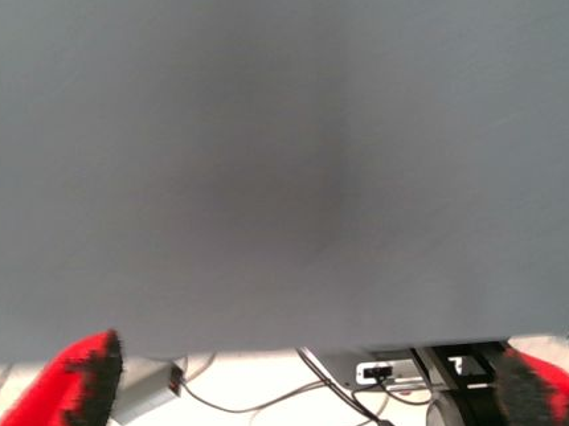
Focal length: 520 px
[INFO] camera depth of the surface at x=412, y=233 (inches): 9.2
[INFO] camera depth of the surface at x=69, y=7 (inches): 7.0
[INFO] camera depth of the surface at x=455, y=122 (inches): 8.2
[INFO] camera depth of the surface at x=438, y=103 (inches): 8.1
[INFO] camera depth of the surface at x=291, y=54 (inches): 7.5
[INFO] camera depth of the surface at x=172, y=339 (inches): 9.9
